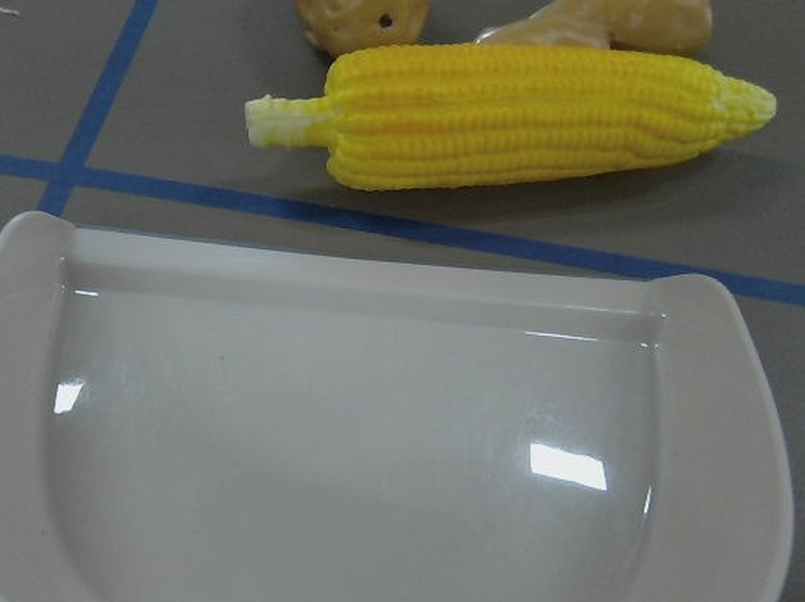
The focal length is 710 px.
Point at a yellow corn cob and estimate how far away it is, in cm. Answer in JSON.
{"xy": [462, 114], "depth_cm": 25.0}
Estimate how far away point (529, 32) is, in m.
0.29
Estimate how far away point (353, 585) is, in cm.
20.6
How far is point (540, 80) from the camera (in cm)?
25.3
